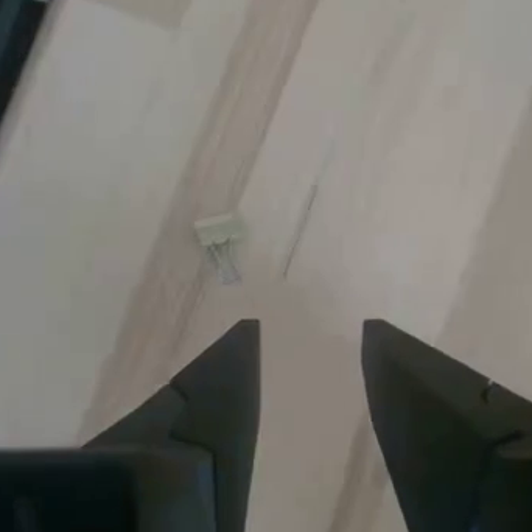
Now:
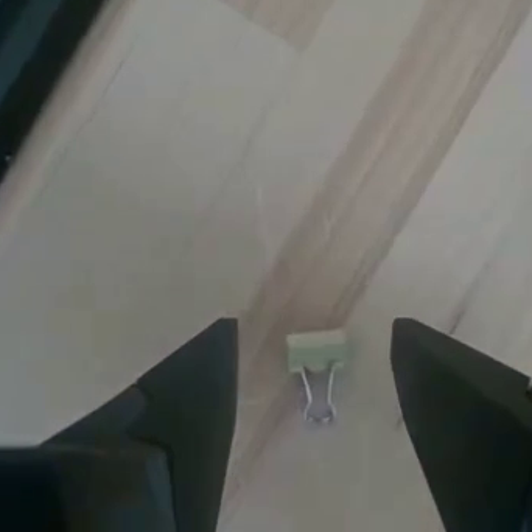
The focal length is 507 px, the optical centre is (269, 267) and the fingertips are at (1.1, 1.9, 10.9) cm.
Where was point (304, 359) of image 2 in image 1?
[211, 237]
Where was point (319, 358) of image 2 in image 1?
[221, 234]
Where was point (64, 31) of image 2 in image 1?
[13, 58]
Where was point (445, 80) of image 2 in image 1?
[273, 43]
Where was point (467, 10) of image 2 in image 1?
out of view
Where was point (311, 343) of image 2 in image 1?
[213, 225]
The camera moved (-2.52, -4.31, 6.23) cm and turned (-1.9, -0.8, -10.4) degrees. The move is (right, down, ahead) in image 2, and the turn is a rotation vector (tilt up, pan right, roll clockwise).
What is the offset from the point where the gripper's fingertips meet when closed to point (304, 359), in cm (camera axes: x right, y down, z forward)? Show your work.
Same point in image 1: (211, 237)
Lens distortion: small
Without the rotation = (211, 237) rotated by (1.9, 0.8, 10.4) degrees = (226, 211)
Parallax in y = 211 - 359 = -148 px
Pixels from centre = 211 - 267 = -56 px
Depth = (focal length * move down - pixels from centre * move ahead) / parallax = (507 * (-4.31) - (-56) * 6.23) / (-148) = (-2185.17 - (-348.88)) / (-148) = -1836.29 / (-148) = 12.4 cm
Right of the camera = (x - centre x) * depth / focal length = (304 - 269) * 12.4 / 507 = 0.9 cm
Down from the camera = (y - centre y) * depth / focal length = (359 - 267) * 12.4 / 507 = 2.3 cm
Offset = (right, down, depth) - fingertips = (0.9, 2.3, 12.4) - (1.1, 1.9, 10.9) = (-0.2, 0.4, 1.5) cm
Would closing now pinch that exact spot? maybe
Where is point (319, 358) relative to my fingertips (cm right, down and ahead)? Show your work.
Same point in image 1: (221, 234)
Lens distortion: small
Without the rotation = (221, 234) rotated by (1.9, 0.8, 10.4) degrees = (236, 210)
Parallax in y = 210 - 358 = -148 px
Pixels from centre = 210 - 267 = -57 px
Depth = (focal length * move down - pixels from centre * move ahead) / parallax = (507 * (-4.31) - (-57) * 6.23) / (-148) = (-2185.17 - (-355.11)) / (-148) = -1830.06 / (-148) = 12.4 cm
Right of the camera = (x - centre x) * depth / focal length = (319 - 269) * 12.4 / 507 = 1.2 cm
Down from the camera = (y - centre y) * depth / focal length = (358 - 267) * 12.4 / 507 = 2.2 cm
Offset = (right, down, depth) - fingertips = (1.2, 2.2, 12.4) - (1.1, 1.9, 10.9) = (0.1, 0.3, 1.5) cm
Would closing now pinch that exact spot? maybe
